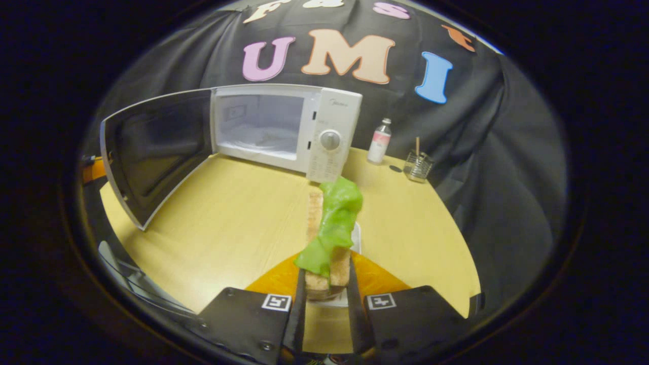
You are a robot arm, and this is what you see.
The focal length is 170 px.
In this picture, how far from the camera is the small bottle located at [380, 141]?

0.542 m.

distance camera the stick located at [418, 147]

0.552 m.

Camera-to-point [345, 174] range?

0.487 m.

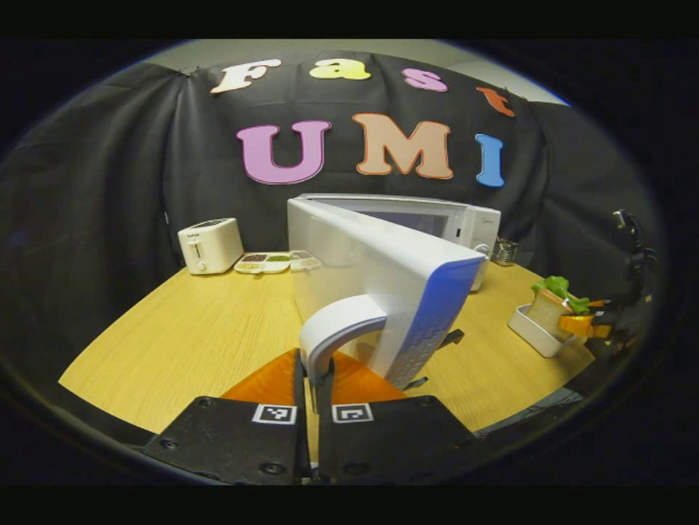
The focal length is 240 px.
In this picture, how far from the camera is the white microwave located at [464, 223]?

0.422 m.

distance camera point [441, 378]

0.252 m.

Camera-to-toaster located at [210, 245] range?

0.501 m.

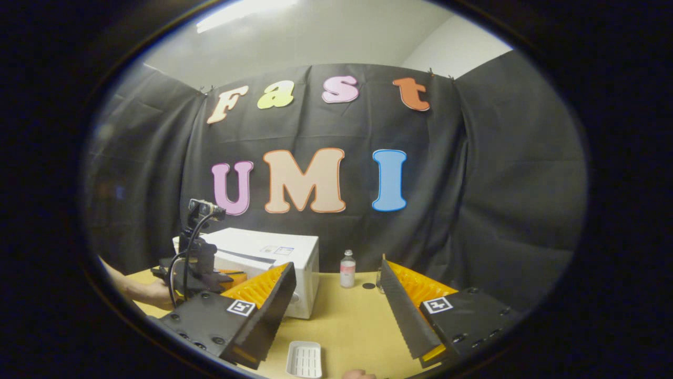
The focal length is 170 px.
In this picture, how far from the camera is point [273, 176]?

0.731 m.

distance camera the microwave located at [284, 252]

0.442 m.

Camera-to-point [254, 198] range?

0.735 m.

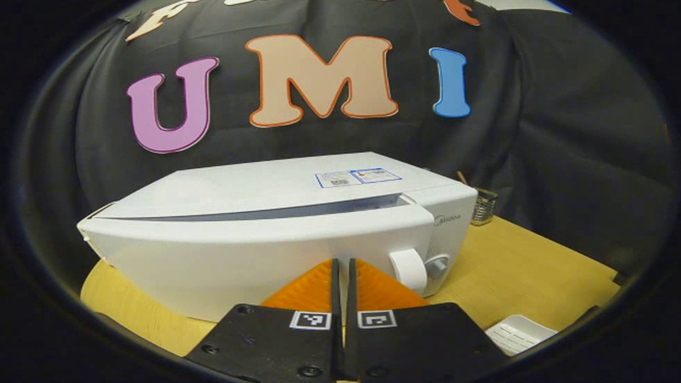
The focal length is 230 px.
In this picture, how far from the camera is the white microwave located at [261, 230]?

0.143 m.

distance camera the small metal jar located at [484, 206]

0.481 m.

Camera-to-point [487, 302] range?

0.249 m.

